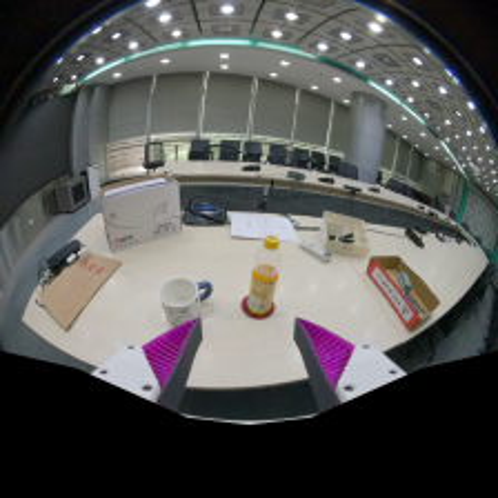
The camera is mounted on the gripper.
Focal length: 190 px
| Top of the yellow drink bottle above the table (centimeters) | 21 |
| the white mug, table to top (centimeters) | 8 |
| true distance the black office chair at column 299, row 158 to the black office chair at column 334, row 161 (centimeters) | 158 |
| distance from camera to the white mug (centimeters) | 48 |
